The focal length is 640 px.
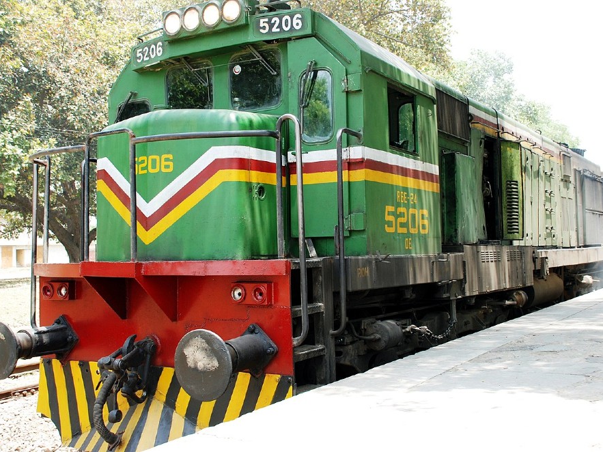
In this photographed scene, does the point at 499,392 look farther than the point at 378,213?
No

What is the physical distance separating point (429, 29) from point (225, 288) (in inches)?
769

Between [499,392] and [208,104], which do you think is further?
[208,104]

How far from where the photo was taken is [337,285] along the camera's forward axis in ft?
14.7

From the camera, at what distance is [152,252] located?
14.8 feet

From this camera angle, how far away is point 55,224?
18403 mm

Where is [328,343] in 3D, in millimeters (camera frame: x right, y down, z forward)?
(189, 814, 4387)

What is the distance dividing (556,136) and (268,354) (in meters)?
55.9

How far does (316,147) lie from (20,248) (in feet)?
166

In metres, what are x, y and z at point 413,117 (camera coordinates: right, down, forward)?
(0.96, -0.94, 5.48)

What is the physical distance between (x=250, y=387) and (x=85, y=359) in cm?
147

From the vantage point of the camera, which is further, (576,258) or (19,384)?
(576,258)

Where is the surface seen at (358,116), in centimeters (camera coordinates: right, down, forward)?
(43, -81, 472)

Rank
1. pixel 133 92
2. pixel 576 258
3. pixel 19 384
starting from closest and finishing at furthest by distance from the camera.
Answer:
pixel 133 92 < pixel 19 384 < pixel 576 258

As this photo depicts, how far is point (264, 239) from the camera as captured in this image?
178 inches

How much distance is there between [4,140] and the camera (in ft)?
48.9

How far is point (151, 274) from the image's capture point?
4.21 meters

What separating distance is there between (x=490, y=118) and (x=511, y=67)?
5008 cm

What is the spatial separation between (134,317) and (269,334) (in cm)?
113

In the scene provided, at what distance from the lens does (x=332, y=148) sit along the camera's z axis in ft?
15.5

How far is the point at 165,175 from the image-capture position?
4.45 meters

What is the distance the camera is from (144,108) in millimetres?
5637

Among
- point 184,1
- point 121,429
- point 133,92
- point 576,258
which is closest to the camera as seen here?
point 121,429
